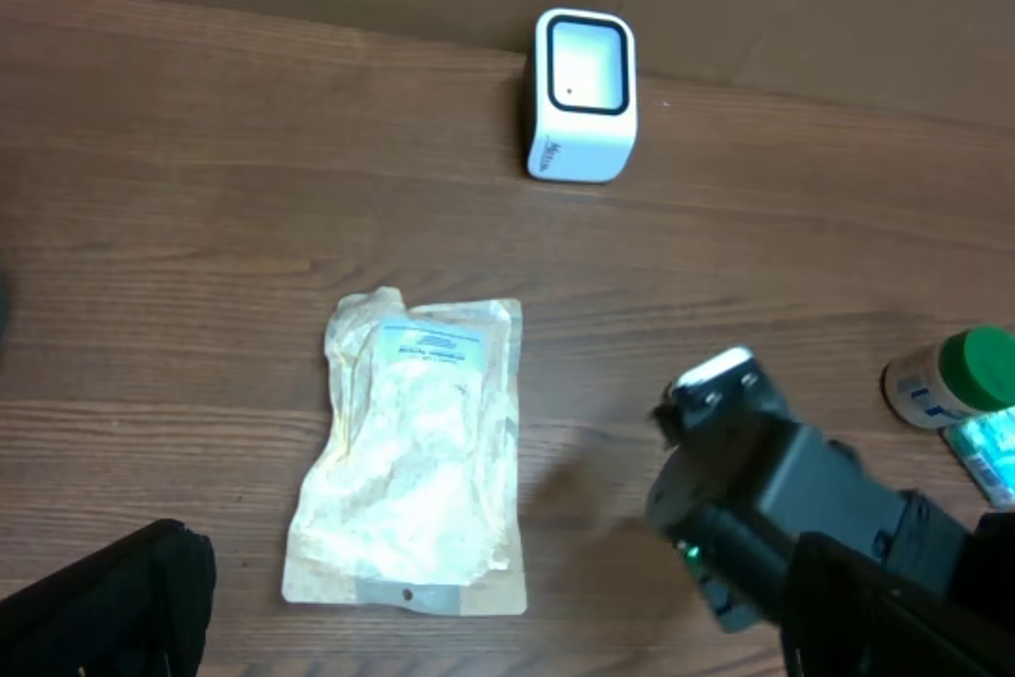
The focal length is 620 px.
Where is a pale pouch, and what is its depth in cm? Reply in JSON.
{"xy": [404, 528], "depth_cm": 39.8}
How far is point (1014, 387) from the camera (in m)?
0.469
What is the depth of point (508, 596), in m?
0.404
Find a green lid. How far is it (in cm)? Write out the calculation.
Pixel: (987, 366)
Endpoints: (988, 327), (988, 410)
Size in pixels = 410 - 327 = 83 px
Actual size ≈ 6.8 cm
Depth = focal length × actual size / size in pixels = 620 × 6.8 / 83 = 50.8 cm
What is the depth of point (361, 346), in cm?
42.5
